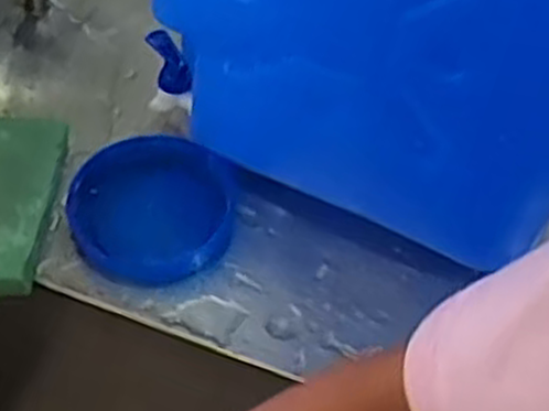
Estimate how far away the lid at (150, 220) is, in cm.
67.4
